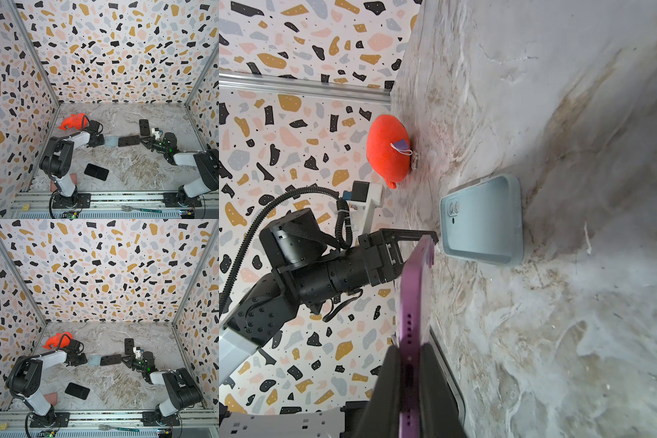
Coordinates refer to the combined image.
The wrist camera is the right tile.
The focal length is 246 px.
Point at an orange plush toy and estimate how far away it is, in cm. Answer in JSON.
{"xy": [386, 150], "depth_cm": 48.0}
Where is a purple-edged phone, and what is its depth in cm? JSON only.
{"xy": [416, 296], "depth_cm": 8.6}
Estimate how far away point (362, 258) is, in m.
0.333
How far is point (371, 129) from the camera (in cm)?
49.4
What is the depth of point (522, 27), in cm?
19.7
